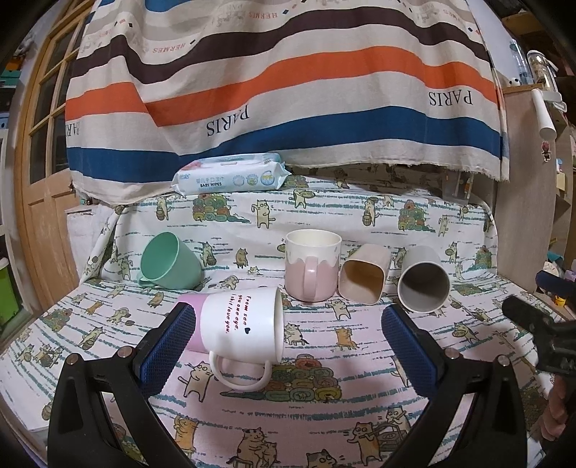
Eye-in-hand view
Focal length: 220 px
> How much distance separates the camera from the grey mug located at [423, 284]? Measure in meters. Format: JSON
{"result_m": 0.335}
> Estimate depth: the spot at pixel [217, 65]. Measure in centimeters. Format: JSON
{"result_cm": 33.0}
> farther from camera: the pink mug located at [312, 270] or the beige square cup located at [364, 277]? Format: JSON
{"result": "beige square cup"}
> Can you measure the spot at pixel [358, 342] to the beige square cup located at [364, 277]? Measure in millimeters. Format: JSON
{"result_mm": 148}
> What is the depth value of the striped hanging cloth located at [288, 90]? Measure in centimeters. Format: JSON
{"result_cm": 37.0}
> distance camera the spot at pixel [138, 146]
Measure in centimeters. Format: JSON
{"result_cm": 33.3}
